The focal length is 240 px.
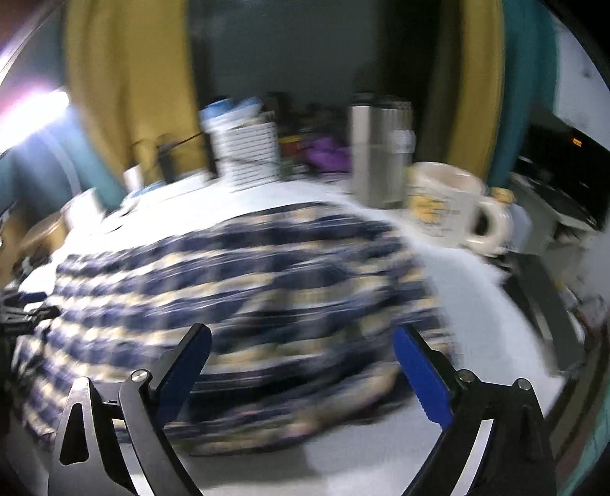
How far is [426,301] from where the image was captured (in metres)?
0.15

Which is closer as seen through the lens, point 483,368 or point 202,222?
point 483,368

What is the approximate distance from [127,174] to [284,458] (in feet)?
1.79

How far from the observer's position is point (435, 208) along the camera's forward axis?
9.34 inches

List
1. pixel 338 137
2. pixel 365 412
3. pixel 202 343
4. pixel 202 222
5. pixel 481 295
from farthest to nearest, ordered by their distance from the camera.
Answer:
1. pixel 338 137
2. pixel 202 222
3. pixel 481 295
4. pixel 365 412
5. pixel 202 343

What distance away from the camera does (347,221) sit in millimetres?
212

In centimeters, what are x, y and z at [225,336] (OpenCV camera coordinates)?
(-5.1, 4.8, 14.1)

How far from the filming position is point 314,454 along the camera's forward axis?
115 mm

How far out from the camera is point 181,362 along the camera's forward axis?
77mm

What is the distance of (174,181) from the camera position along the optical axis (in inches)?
16.00

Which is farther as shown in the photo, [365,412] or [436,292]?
[436,292]

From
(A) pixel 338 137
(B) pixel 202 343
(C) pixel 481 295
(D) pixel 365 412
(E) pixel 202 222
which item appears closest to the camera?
(B) pixel 202 343

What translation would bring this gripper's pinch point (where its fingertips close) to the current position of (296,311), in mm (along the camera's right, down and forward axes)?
(-6, -3, 30)

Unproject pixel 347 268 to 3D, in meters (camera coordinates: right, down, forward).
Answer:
(0.035, 0.004, 0.185)

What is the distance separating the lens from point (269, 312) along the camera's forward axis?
0.505ft

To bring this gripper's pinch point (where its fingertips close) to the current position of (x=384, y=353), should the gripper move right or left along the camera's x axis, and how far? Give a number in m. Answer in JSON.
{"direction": "right", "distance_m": 0.050}

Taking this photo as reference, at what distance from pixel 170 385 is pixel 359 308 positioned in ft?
0.41

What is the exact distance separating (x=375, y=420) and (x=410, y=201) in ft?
0.85

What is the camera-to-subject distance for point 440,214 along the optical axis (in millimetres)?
237

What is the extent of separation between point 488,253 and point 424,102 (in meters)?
0.49

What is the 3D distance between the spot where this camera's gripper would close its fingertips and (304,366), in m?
0.03

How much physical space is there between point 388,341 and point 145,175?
53.2cm

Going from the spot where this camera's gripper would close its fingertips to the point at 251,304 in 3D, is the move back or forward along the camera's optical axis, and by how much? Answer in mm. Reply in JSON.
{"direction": "forward", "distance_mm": 29}

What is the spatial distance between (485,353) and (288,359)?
0.570 ft

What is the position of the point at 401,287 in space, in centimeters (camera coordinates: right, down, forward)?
(7.3, 1.9, 16.4)

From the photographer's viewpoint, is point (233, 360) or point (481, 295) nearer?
point (233, 360)

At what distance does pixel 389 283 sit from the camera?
0.547 feet
